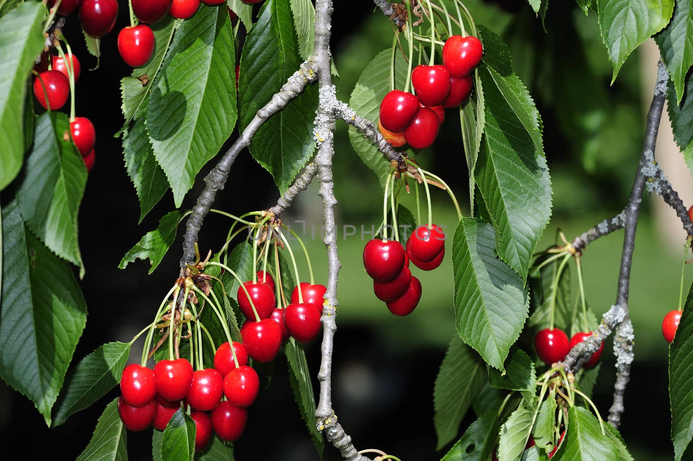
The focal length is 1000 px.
distance between the cluster of red cherries near (x=226, y=372) and point (x=27, y=190): 158 millimeters
the cluster of red cherries near (x=226, y=372)-the pair of cherries on stem near (x=561, y=346) closer to camera: The cluster of red cherries
depth to point (x=191, y=329): 532 millimeters
range to the small branch fork near (x=629, y=224): 630 millimeters
the green leaf near (x=513, y=181) depth from viewpoint: 534 millimeters
